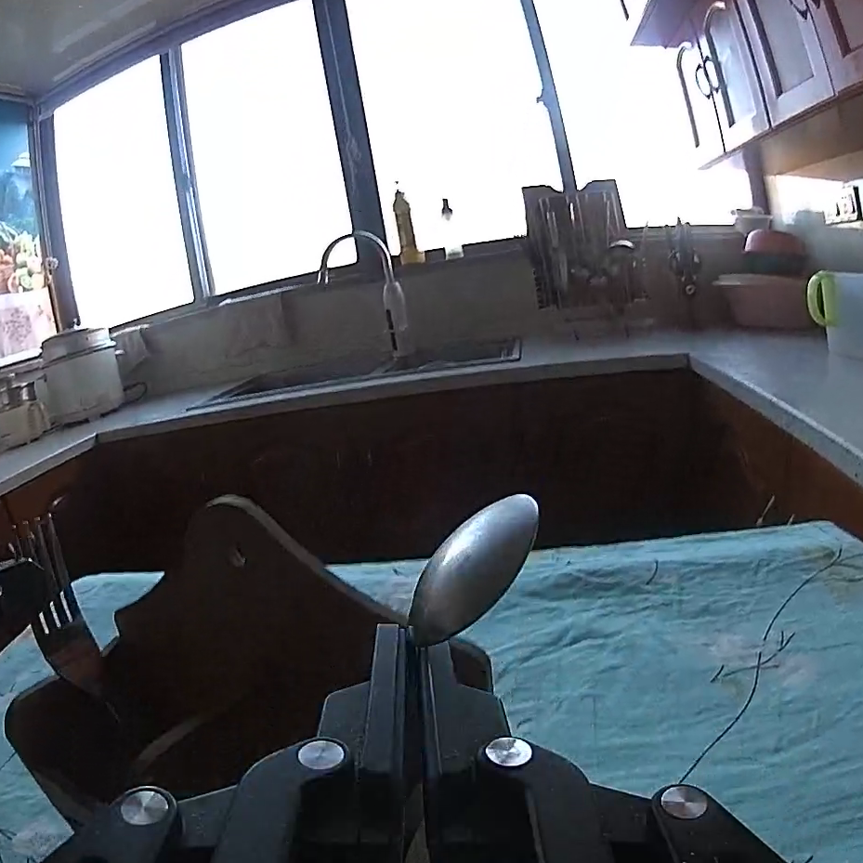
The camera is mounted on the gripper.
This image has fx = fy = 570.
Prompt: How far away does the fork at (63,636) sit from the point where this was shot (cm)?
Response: 17.2

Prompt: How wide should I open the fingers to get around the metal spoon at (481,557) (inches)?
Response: 0.6

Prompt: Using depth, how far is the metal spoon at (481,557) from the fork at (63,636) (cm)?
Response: 15.2

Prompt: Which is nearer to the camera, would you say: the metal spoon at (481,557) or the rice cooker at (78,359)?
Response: metal spoon

